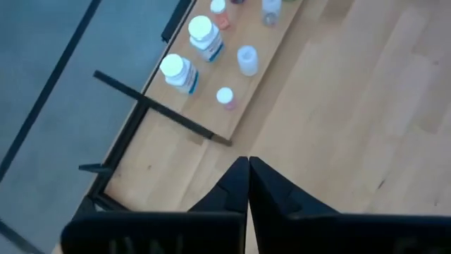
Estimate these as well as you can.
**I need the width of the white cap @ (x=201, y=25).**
That'd be about 0.040 meters.

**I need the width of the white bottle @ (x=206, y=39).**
That'd be about 0.049 meters.

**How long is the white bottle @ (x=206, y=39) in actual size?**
Around 0.082 meters long.

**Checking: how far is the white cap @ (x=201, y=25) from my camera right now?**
Its depth is about 0.374 meters.

